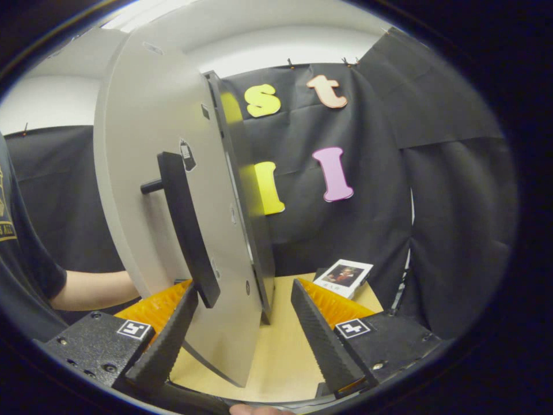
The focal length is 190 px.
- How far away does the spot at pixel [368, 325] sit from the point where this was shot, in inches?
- Looks like 3 inches.
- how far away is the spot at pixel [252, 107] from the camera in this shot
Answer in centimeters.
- The depth is 93 centimeters.
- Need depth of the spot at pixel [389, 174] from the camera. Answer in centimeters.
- Its depth is about 84 centimeters.
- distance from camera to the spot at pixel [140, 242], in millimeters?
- Roughly 109 millimeters.
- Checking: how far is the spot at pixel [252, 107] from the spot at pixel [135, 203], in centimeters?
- Looks like 105 centimeters.
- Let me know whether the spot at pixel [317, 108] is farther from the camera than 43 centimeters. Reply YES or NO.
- YES
